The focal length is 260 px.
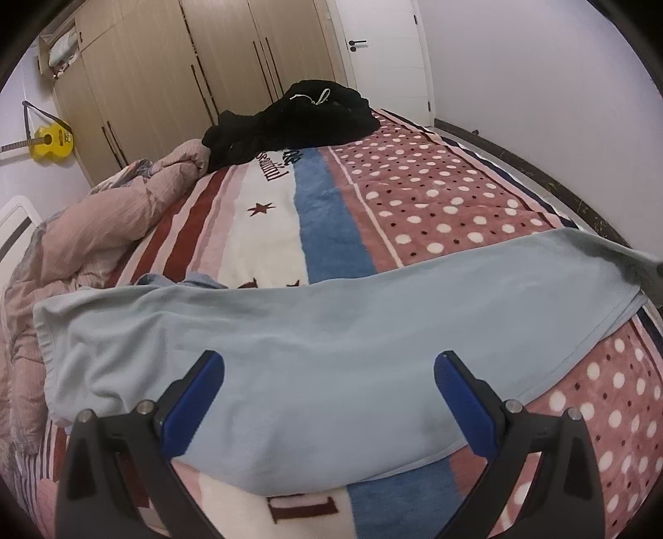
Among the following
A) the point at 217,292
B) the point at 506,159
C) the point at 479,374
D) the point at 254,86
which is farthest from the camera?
the point at 506,159

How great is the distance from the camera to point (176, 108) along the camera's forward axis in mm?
1199

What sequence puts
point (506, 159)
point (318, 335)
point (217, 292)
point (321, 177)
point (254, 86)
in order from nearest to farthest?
point (318, 335) → point (217, 292) → point (321, 177) → point (254, 86) → point (506, 159)

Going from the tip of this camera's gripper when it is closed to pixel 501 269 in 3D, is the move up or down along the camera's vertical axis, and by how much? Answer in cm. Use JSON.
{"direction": "up", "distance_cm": 4.5}

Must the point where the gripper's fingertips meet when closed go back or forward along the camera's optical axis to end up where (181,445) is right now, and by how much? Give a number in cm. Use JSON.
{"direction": "back", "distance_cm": 7.1}

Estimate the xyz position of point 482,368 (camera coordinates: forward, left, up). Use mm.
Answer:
(166, -121, -71)

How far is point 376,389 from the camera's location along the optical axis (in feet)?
0.57

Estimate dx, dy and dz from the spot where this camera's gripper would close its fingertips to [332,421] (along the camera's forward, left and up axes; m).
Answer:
(0.033, -0.002, -0.068)

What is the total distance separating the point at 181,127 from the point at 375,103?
174.9 cm

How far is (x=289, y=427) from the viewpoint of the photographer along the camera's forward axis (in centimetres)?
16.4

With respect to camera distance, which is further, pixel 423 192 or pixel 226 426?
pixel 423 192

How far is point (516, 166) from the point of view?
1359mm

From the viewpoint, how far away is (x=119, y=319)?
0.19 meters

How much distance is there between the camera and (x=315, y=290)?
0.25 m

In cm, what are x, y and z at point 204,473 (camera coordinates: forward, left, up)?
(14.5, 10.4, -16.1)

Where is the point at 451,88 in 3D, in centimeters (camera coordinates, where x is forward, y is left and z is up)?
(163.9, -111.7, 175.9)

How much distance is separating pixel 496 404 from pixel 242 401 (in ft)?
0.59

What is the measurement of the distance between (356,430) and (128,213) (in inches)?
28.84

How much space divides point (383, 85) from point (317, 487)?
270.5cm

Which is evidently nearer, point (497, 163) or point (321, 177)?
point (321, 177)

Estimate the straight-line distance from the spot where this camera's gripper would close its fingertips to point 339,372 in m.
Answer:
0.07

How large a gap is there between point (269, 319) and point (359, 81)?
97.43 inches

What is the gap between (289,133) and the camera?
0.66 metres

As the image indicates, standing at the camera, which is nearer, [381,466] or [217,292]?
[381,466]

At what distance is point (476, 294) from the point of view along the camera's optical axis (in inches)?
8.52

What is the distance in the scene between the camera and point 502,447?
0.05 m

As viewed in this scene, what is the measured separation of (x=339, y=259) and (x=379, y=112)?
80.2 cm
